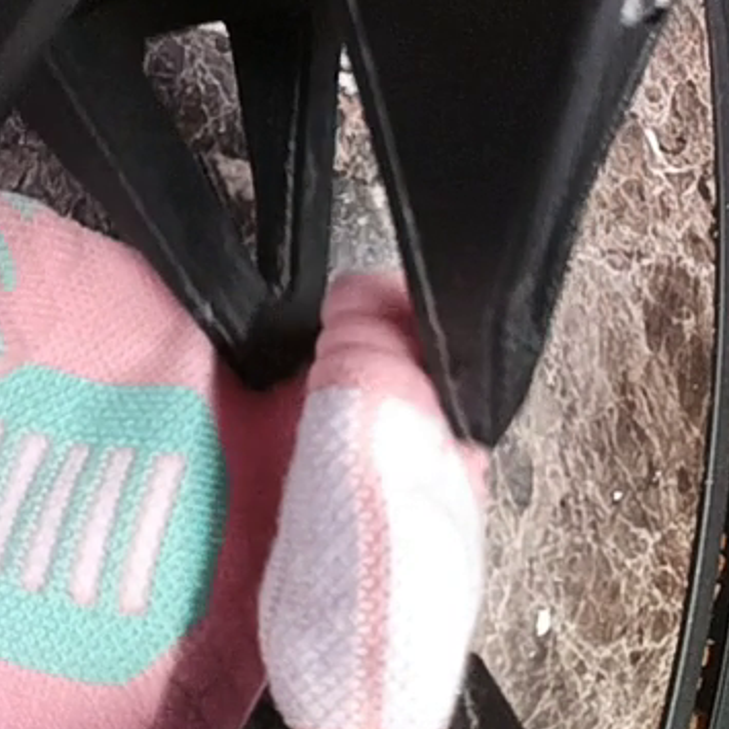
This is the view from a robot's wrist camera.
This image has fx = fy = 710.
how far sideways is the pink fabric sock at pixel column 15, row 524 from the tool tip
Left: 1.8 inches
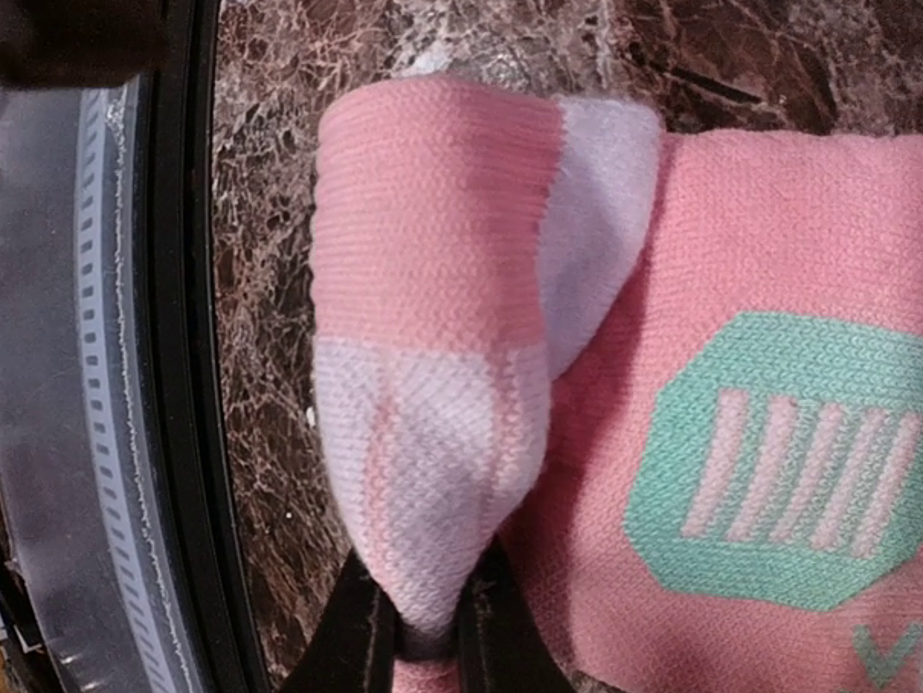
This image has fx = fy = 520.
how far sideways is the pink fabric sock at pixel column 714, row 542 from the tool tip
Right: 1.7 inches
